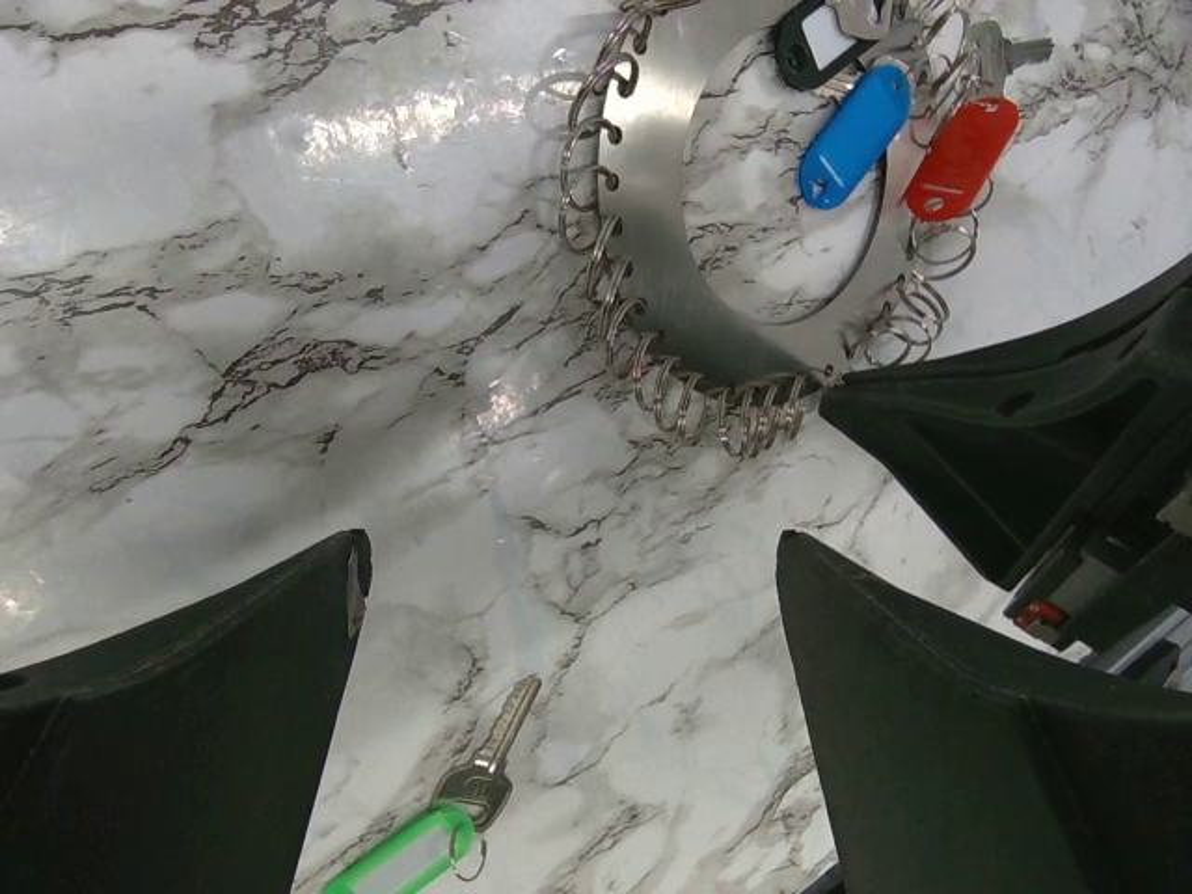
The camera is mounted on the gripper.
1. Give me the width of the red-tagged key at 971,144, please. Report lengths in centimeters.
2.1cm
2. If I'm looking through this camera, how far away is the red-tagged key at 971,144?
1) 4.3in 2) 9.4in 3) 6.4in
2)
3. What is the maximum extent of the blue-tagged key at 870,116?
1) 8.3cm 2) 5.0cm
2)
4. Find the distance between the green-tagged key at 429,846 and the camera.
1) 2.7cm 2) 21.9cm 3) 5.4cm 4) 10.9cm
2)
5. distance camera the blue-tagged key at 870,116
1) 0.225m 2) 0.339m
1)
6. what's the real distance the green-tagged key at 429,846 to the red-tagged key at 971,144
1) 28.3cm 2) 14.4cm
1)
